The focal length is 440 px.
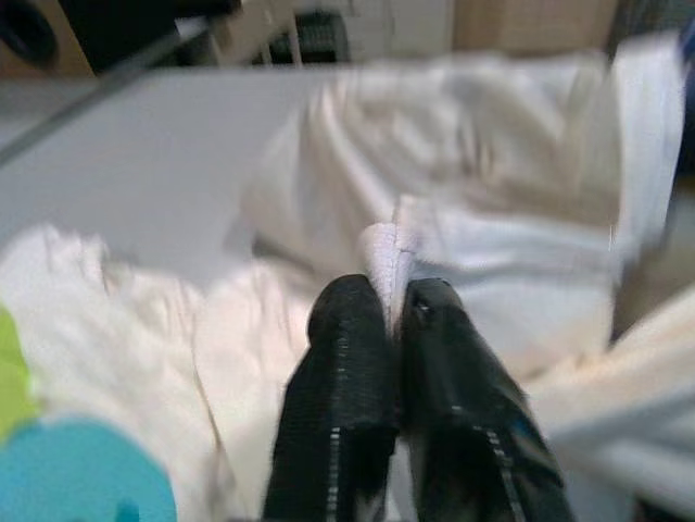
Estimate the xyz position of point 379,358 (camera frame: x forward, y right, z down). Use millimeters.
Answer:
(66, 4, 14)

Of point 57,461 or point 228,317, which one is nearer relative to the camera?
point 57,461

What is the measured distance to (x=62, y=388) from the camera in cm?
24.0

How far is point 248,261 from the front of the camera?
38.0 centimetres

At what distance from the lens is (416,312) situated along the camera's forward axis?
76 millimetres

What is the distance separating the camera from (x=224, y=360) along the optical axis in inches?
11.13

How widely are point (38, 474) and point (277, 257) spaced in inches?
8.66

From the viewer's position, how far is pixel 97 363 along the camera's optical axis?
0.266m

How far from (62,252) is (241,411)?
0.231 meters

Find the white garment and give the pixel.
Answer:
[478, 272]

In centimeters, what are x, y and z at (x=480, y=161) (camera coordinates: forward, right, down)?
(21.3, 6.3, -4.9)

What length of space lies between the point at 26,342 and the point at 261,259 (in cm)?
17.1

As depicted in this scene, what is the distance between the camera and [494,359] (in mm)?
68

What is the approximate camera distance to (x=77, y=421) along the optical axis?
0.703 ft

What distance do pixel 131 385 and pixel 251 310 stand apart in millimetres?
92

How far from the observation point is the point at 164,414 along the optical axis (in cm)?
24.1

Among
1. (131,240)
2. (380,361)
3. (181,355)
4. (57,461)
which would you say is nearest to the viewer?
(380,361)
